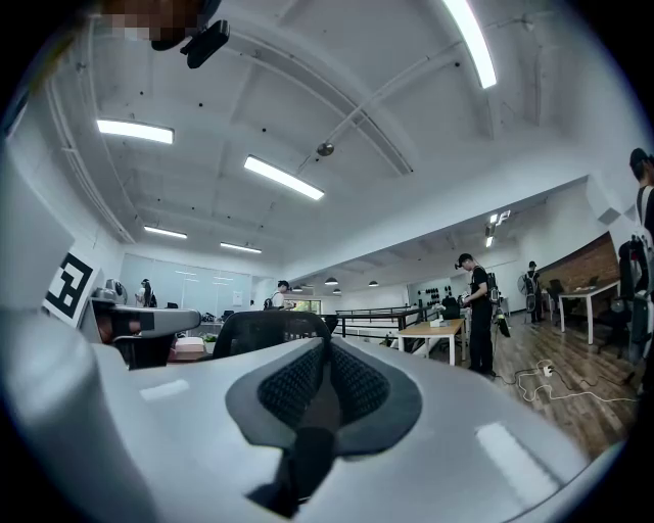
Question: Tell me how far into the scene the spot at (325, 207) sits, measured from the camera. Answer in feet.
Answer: about 12.3 feet

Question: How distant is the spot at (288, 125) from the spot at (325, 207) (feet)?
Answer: about 7.0 feet

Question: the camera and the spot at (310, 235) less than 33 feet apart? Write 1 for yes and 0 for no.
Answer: 1

